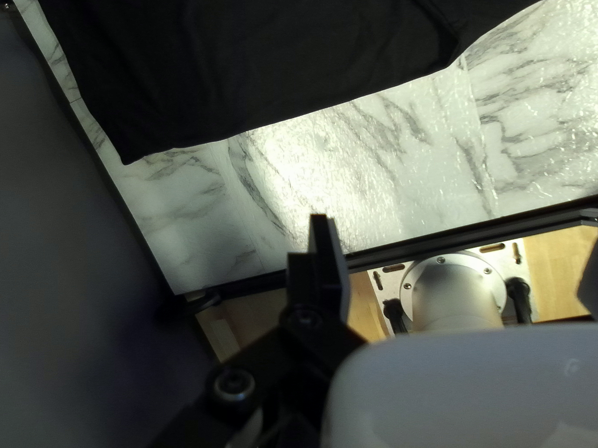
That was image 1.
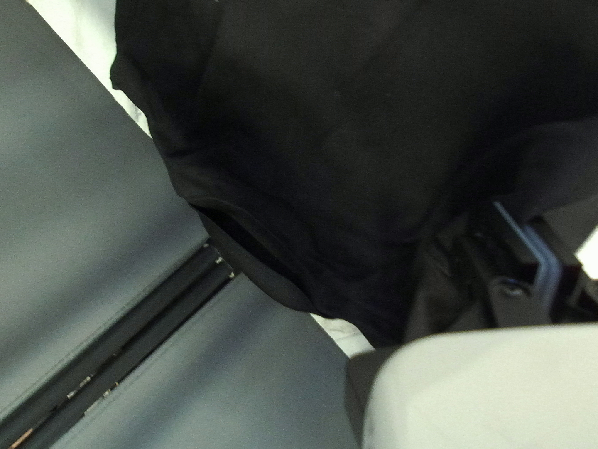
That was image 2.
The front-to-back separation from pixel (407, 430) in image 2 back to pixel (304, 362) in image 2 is 450 mm.
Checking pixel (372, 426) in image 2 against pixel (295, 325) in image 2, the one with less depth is pixel (372, 426) in image 2.
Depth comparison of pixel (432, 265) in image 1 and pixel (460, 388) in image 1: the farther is pixel (432, 265) in image 1.
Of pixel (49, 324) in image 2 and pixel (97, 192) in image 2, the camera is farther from pixel (97, 192) in image 2.
